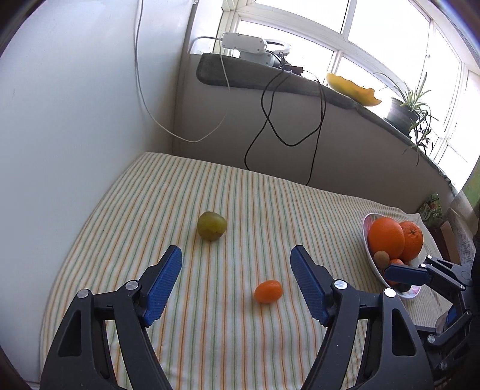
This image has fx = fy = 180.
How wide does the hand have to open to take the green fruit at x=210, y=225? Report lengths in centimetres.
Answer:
3.2 centimetres
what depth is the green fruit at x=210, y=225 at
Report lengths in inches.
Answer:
7.7 inches
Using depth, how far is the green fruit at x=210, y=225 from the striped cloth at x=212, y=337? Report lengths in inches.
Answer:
4.6 inches
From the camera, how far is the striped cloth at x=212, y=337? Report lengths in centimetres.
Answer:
12.7 centimetres
